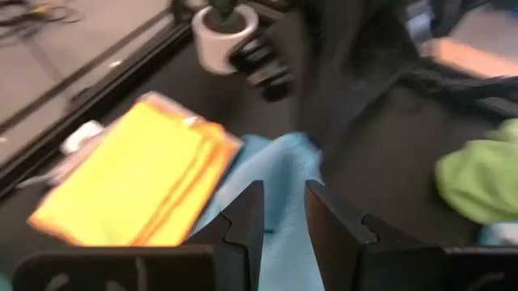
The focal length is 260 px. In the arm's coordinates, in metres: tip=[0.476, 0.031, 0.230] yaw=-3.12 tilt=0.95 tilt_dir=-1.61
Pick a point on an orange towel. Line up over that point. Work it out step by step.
Orange towel: at (130, 200)
Going straight down, the gripper lands at: (252, 276)
Gap right in the picture: about -0.147 m
Gap up in the picture: about 0.075 m
Picture right, in the arm's axes = (cos(yaw), sin(yaw)) = (cos(-3.12), sin(-3.12)) = (-1.000, -0.022)
Picture up, in the arm's axes = (-sin(yaw), cos(yaw)) = (0.022, -1.000)
Move = gap right * picture right + gap up * picture up = -0.147 * (-1.000, -0.022) + 0.075 * (0.022, -1.000) = (0.149, -0.072) m
Target = tip + move = (0.476, 0.031) + (0.149, -0.072) = (0.625, -0.041) m
Distance to move = sqrt(0.149^2 + (-0.072)^2) = 0.165 m
Lined up before moving (within 0.02 m)? 0.165 >= 0.02, so no
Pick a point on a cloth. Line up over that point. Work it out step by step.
Cloth: at (475, 172)
Going straight down, the gripper lands at: (252, 276)
Gap right in the picture: about 0.281 m
Gap up in the picture: about 0.115 m
Picture right, in the arm's axes = (cos(yaw), sin(yaw)) = (cos(-3.12), sin(-3.12)) = (-1.000, -0.022)
Picture up, in the arm's axes = (-sin(yaw), cos(yaw)) = (0.022, -1.000)
Move = gap right * picture right + gap up * picture up = 0.281 * (-1.000, -0.022) + 0.115 * (0.022, -1.000) = (-0.278, -0.121) m
Target = tip + move = (0.476, 0.031) + (-0.278, -0.121) = (0.198, -0.090) m
Distance to move = sqrt((-0.278)^2 + (-0.121)^2) = 0.303 m
Lined up before moving (within 0.02 m)? 0.303 >= 0.02, so no
